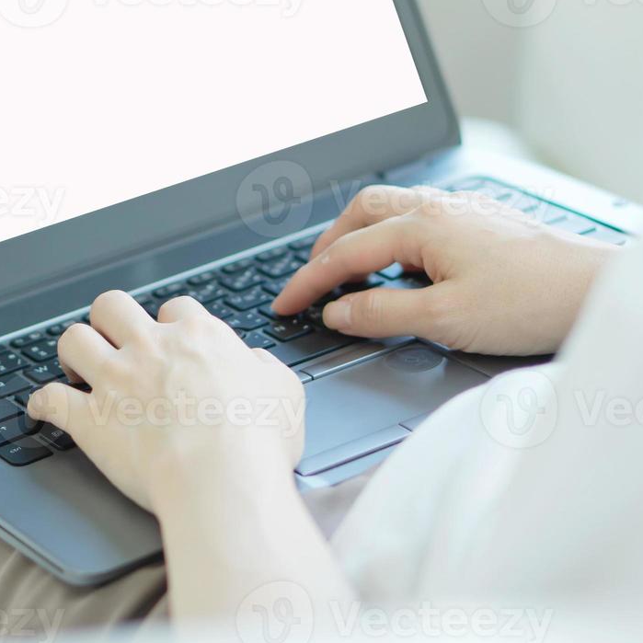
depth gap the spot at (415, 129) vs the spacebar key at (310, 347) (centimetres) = 15.8
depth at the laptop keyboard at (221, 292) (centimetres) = 91.9
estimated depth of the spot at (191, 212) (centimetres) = 96.7
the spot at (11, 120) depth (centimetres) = 93.8
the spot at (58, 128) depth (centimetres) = 94.5
